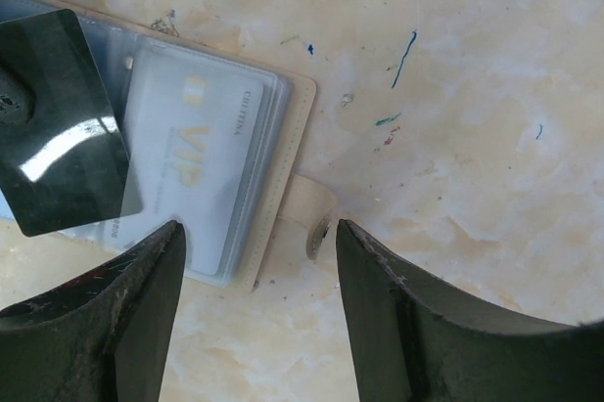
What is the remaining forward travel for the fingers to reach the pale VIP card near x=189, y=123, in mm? ~46 mm
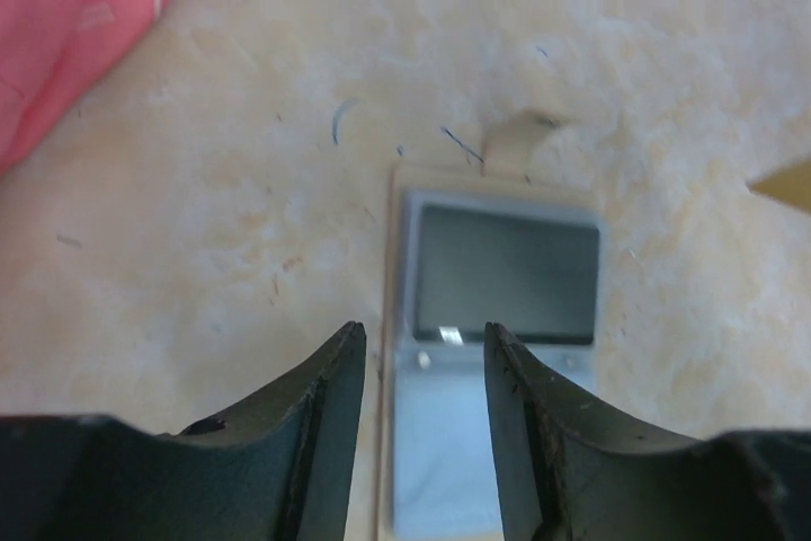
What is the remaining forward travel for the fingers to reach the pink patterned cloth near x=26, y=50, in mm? ~37 mm
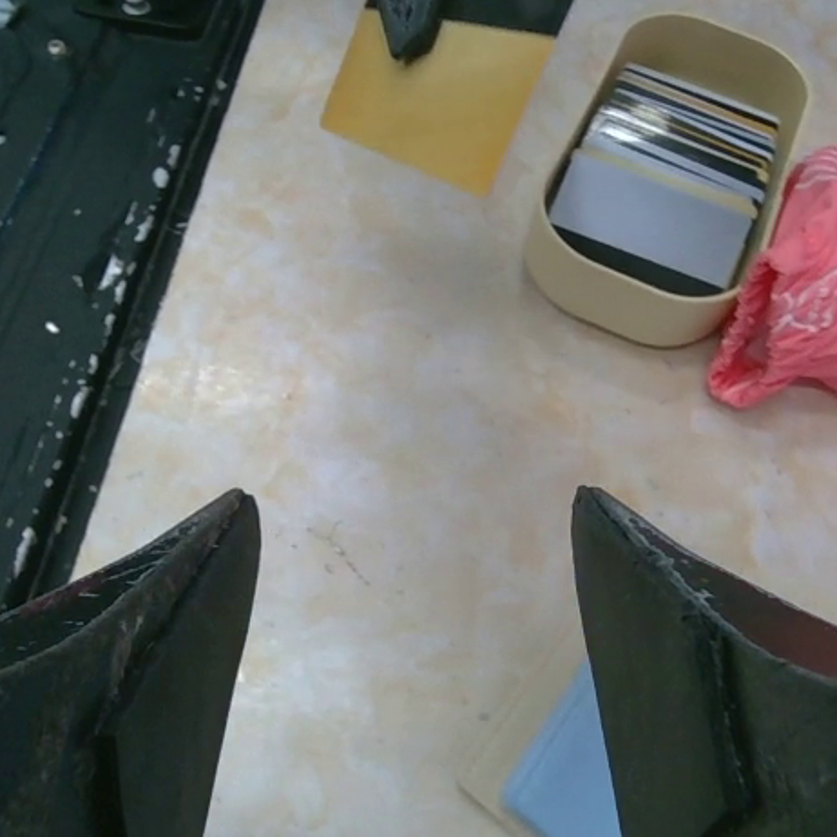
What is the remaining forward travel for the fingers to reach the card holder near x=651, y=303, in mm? ~164 mm
